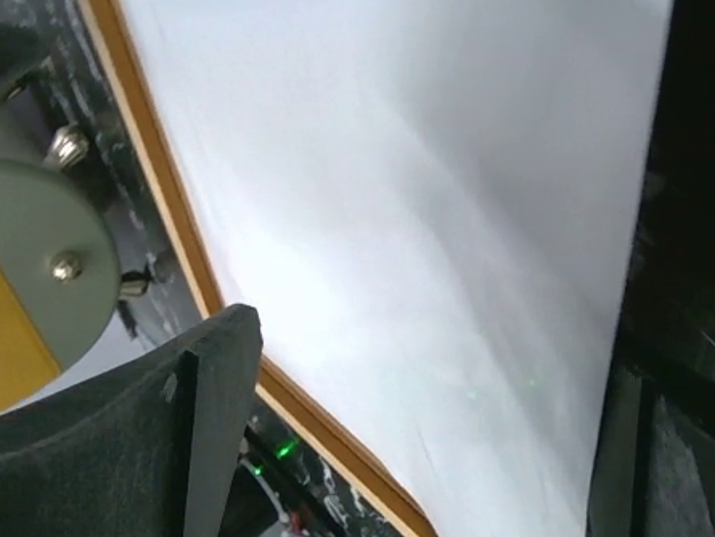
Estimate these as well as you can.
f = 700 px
**Question:** What's the range from the camera to pixel <151, 428>? Answer in a sentence.
**Answer:** The camera sees pixel <151, 428> at a depth of 10.0 cm.

**Question:** What's the straight distance from pixel <518, 58> over to pixel <290, 386>? Answer in a sentence.
**Answer:** The real-world distance between pixel <518, 58> and pixel <290, 386> is approximately 29.8 cm.

**Question:** Now find how far pixel <15, 333> is from pixel <151, 428>. Answer in a sentence.
**Answer:** The segment joining pixel <151, 428> and pixel <15, 333> has a length of 51.3 cm.

**Question:** So which is further, pixel <15, 333> or pixel <290, 386>? Answer in a sentence.
**Answer:** Between pixel <15, 333> and pixel <290, 386>, the one lying at greater depth is pixel <15, 333>.

